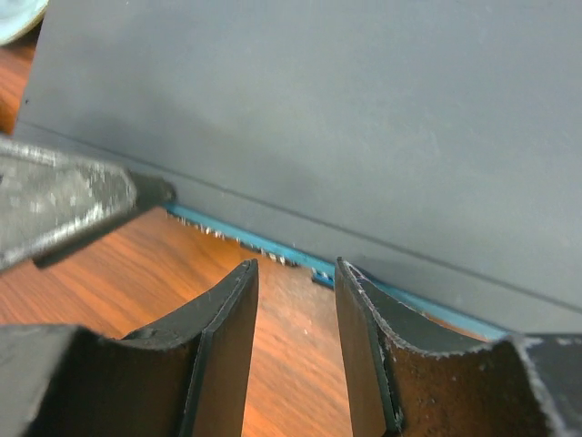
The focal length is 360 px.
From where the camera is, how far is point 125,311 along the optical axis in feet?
0.850

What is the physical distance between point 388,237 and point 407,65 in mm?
73

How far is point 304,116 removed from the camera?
0.167 meters

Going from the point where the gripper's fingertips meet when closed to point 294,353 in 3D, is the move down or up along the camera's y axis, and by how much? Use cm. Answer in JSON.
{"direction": "down", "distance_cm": 5.7}

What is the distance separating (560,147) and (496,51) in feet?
0.145

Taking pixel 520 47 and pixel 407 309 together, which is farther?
pixel 520 47

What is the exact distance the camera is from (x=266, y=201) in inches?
6.76

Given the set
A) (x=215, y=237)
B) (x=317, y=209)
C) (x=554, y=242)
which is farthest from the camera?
(x=215, y=237)

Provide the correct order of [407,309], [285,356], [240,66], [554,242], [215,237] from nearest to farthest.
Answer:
[407,309]
[554,242]
[240,66]
[285,356]
[215,237]

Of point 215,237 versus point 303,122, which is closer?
point 303,122

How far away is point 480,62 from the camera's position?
0.453ft

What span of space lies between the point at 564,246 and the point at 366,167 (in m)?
0.078

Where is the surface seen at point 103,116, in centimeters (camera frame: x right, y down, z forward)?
(-12.1, -6.7, 21.9)

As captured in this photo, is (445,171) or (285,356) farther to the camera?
(285,356)

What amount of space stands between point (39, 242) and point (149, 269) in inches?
6.29

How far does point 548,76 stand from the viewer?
0.129m

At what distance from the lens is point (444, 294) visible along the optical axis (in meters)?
0.138

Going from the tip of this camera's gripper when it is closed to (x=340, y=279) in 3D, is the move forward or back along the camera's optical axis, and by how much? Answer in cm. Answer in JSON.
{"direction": "back", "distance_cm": 2.3}

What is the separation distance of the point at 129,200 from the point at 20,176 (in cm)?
2.9

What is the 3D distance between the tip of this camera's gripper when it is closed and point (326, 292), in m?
0.059

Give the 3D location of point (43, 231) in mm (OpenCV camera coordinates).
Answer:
(-72, 2, 99)

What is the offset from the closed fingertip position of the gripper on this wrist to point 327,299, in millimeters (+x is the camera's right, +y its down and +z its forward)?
(18, 24, 52)

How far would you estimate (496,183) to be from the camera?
0.134 metres

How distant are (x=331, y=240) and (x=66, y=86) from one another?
0.208 metres

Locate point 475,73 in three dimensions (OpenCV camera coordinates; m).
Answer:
(0.069, -0.059, 0.139)

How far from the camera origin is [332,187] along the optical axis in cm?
15.9

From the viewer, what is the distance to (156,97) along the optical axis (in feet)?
0.666
